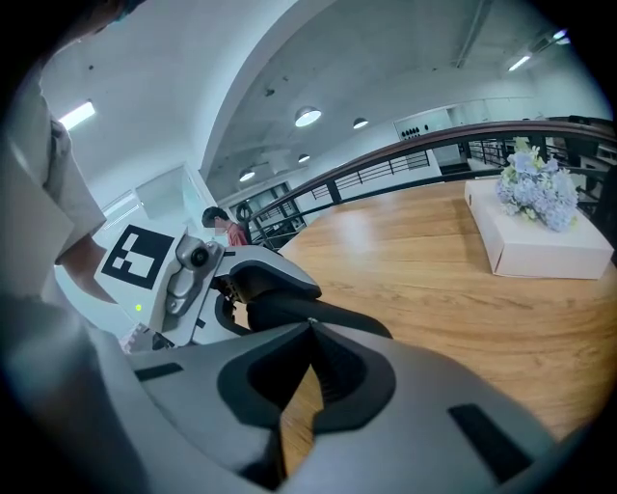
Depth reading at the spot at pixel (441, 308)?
15.0 cm
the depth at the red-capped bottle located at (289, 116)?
not in view
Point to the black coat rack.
not visible
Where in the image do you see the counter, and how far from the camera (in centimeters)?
(434, 280), 18.8 cm
